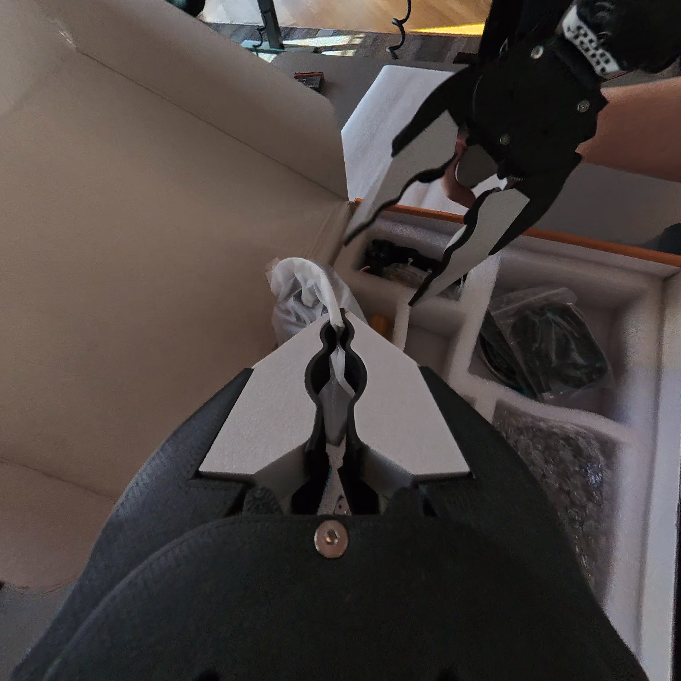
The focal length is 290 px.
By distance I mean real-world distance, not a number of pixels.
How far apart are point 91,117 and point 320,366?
1.090ft

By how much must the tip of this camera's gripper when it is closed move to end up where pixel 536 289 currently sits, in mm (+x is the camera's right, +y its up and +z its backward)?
(183, 33, -113)

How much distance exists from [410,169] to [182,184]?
20.5 cm

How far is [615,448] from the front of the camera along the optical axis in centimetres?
20.4

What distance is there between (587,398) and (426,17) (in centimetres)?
260.2

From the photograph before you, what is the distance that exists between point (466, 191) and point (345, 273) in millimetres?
121

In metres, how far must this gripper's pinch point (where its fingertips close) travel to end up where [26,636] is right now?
0.431

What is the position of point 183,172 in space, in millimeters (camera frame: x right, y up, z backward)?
(-144, 154, -263)

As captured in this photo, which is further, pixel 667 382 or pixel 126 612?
pixel 667 382

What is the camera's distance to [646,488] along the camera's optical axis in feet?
0.619

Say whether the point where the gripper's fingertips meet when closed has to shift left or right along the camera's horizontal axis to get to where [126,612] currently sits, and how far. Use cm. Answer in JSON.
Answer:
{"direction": "left", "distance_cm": 3.1}

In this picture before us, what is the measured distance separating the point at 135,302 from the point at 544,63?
0.315 m

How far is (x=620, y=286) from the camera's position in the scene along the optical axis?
24.3 centimetres

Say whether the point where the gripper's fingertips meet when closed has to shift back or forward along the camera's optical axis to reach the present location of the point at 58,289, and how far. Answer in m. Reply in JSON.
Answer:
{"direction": "forward", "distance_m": 0.066}

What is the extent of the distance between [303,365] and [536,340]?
9.45 inches

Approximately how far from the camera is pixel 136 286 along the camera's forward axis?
23.3cm

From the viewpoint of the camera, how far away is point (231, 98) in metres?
0.246

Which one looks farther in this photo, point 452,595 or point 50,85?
point 50,85

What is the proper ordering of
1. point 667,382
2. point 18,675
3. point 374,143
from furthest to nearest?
point 374,143, point 667,382, point 18,675

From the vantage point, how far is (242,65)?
218 mm

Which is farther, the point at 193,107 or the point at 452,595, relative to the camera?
the point at 193,107

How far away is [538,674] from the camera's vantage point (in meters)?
0.037

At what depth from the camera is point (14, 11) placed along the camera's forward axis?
0.741ft

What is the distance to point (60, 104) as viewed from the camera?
0.813ft

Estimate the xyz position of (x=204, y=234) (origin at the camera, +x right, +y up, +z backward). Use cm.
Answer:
(-12.2, 9.5, -25.6)

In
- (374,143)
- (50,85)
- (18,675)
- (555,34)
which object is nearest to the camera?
(18,675)

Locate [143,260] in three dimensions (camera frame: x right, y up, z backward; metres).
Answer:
(-0.165, 0.067, -0.238)
